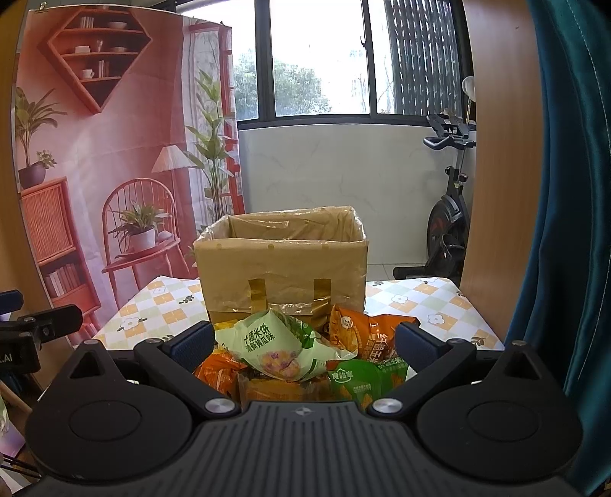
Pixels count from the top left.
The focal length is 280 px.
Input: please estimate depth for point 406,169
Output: approx. 171.8 cm
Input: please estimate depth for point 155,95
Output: approx. 105.8 cm
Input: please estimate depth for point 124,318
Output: approx. 62.1 cm
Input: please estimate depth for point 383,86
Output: approx. 167.5 cm
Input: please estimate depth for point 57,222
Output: approx. 79.6 cm
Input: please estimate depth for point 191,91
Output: approx. 122.0 cm
